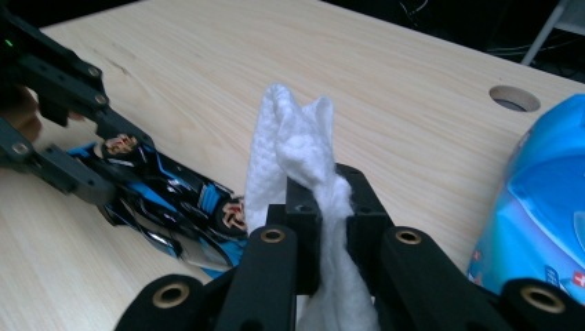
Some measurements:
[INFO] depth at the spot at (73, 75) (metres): 0.193
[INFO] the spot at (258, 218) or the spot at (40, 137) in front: spot at (258, 218)
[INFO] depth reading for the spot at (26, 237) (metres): 0.203
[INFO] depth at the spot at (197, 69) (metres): 0.353
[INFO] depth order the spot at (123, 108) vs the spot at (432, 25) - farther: spot at (432, 25)
